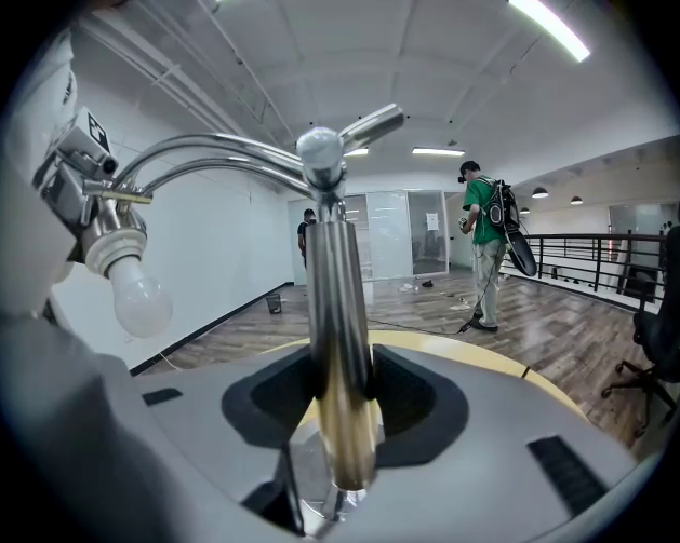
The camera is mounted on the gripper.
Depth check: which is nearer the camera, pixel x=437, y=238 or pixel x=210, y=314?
pixel x=210, y=314
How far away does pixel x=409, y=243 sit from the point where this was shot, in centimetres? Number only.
413
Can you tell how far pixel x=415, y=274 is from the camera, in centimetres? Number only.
422
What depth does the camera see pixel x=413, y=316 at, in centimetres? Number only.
195
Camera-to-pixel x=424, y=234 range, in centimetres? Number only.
405
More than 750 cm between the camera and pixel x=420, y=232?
no
